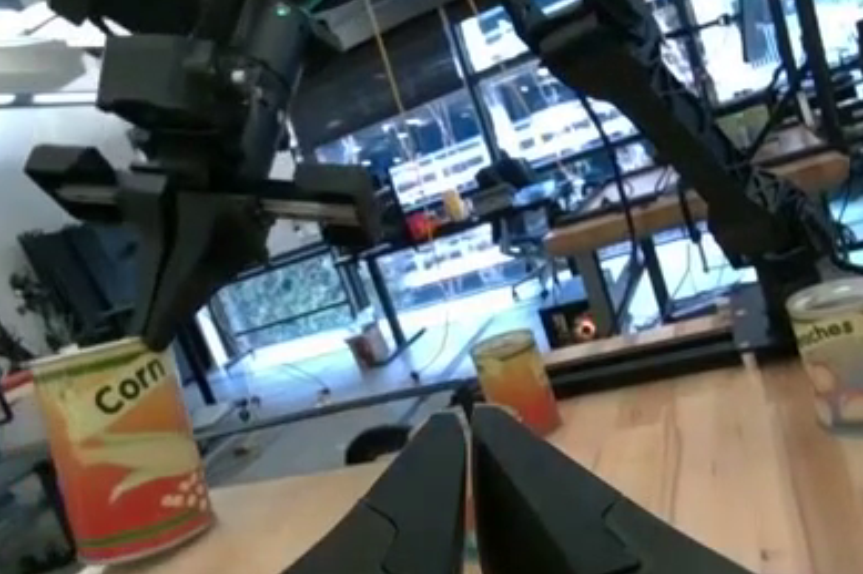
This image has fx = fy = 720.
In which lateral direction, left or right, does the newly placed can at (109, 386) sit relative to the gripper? Hmm, left.
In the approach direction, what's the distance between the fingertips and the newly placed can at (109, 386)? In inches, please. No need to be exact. Something like 8 inches.
